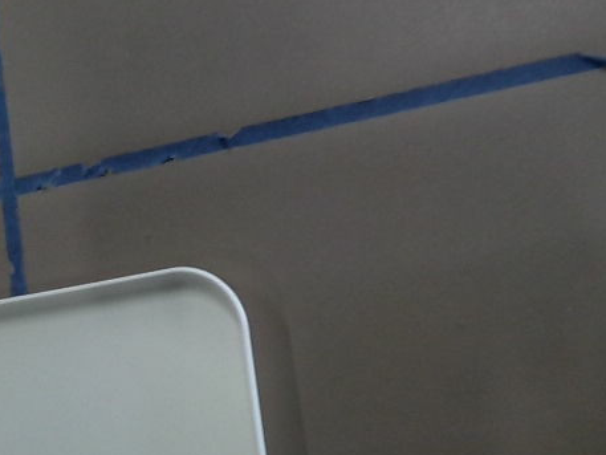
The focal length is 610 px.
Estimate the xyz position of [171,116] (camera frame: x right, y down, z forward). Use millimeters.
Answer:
(-71, -60, 334)

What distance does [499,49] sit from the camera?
0.300 metres

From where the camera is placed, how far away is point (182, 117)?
332 mm

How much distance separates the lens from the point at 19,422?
0.334 metres

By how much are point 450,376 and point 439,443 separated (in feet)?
0.106

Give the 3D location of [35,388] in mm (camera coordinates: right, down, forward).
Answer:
(-145, 87, 334)

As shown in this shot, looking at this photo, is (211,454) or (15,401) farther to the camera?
(15,401)

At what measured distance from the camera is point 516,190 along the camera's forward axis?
0.292 m

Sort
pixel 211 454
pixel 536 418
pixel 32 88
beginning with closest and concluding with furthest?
pixel 536 418
pixel 211 454
pixel 32 88

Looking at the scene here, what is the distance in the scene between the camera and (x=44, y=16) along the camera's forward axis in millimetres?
356

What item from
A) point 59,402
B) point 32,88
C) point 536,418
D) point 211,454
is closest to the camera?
point 536,418

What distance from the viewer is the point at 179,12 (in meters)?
0.338

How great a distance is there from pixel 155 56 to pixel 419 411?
0.232 m

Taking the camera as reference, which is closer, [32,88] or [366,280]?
[366,280]

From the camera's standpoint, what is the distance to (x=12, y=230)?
1.140 feet

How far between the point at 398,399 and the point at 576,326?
90 millimetres

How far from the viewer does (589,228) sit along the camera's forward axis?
28.4 cm

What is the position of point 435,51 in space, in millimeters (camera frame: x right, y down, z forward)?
(66, -88, 306)

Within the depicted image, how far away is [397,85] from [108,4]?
6.69 inches

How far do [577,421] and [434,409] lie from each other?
65 mm

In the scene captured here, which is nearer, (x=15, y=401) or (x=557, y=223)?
(x=557, y=223)

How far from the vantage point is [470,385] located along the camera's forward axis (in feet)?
0.948

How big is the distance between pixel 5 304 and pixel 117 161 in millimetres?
97
